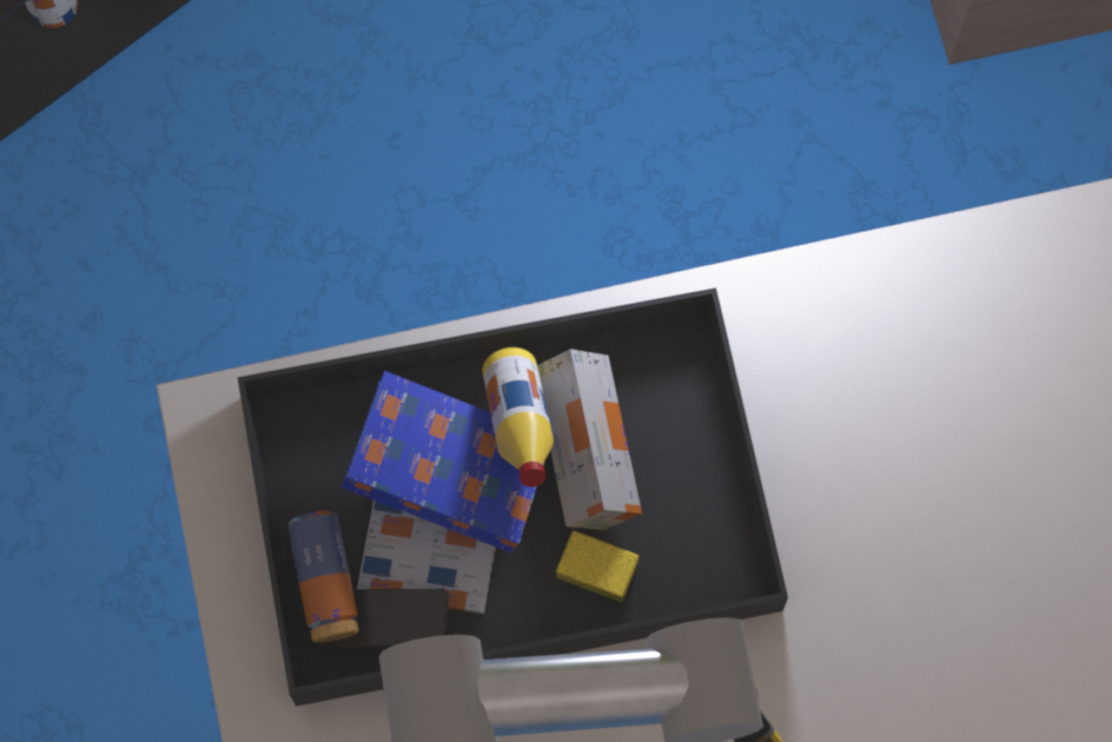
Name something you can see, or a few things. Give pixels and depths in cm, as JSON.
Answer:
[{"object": "sponge", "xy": [597, 566], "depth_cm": 296.3}, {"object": "book", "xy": [438, 464], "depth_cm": 293.5}]

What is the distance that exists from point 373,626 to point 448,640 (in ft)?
2.18

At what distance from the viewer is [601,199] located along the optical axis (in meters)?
3.89

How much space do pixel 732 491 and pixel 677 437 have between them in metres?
0.10

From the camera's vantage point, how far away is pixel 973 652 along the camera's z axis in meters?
2.97

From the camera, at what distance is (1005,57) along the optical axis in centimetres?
396.2

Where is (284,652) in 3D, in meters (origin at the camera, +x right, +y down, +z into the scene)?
(-0.320, 0.333, 2.896)

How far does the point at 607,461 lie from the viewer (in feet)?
9.72

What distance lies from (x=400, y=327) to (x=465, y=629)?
936 millimetres

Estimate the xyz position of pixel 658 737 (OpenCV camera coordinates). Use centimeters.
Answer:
(12.2, 43.8, 293.8)

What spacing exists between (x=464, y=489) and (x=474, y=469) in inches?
1.19

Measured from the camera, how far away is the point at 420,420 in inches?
116.24

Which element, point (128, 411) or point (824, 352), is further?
point (128, 411)

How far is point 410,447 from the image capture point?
2.93m

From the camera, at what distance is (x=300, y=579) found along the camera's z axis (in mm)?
2920

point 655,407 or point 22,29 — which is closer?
point 655,407

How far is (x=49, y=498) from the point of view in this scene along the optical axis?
12.269ft
